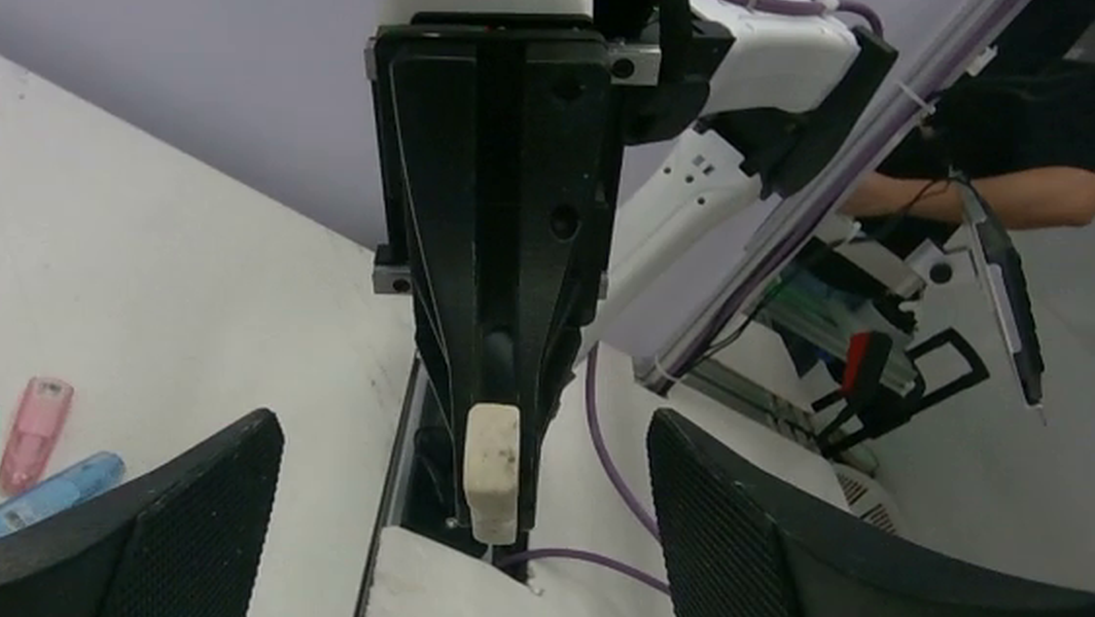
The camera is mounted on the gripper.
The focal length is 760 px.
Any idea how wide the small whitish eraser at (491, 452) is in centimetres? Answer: 1.2
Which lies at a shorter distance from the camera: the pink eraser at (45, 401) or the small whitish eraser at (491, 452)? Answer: small whitish eraser
